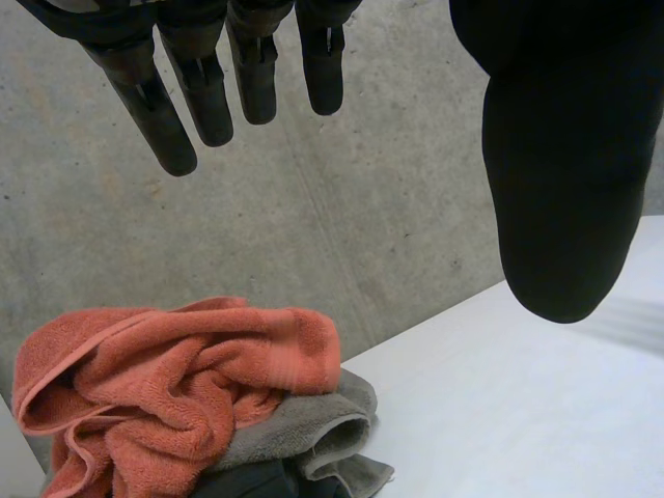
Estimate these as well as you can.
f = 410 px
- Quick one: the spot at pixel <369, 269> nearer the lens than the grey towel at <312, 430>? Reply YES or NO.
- NO
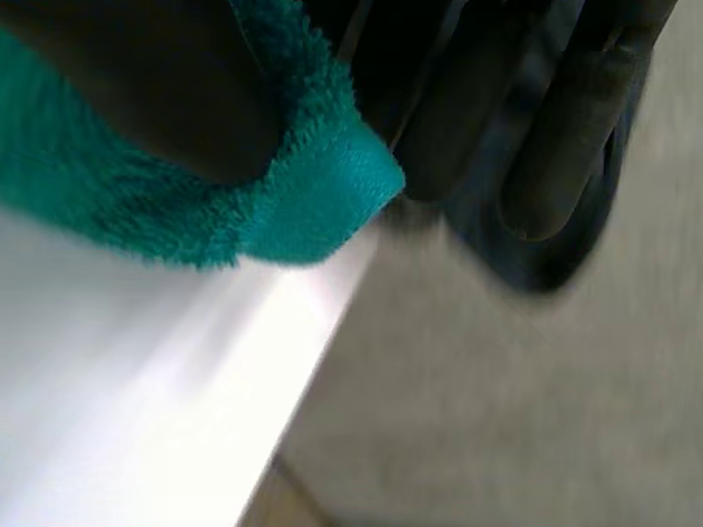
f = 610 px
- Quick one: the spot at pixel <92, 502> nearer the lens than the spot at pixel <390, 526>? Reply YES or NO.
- YES
